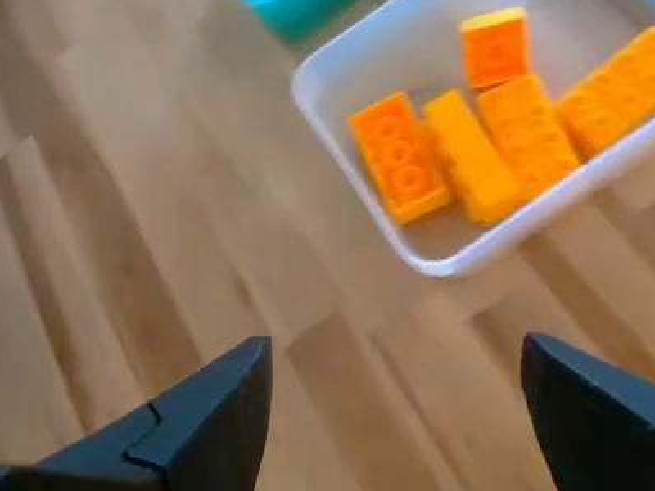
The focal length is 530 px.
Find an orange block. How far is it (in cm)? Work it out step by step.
Position in the image: (387, 126)
Opposite edges: (375, 104), (426, 213)
Size in pixels = sqrt((426 - 375)^2 + (213 - 104)^2) = 120 px
True size ≈ 6.8 cm
Distance from the camera = focal length * true size / size in pixels = 530 * 6.8 / 120 = 30.0 cm
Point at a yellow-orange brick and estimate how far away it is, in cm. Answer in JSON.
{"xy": [627, 90], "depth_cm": 25.9}
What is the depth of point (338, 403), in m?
0.28
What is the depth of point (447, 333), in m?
0.28
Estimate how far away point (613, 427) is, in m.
0.07
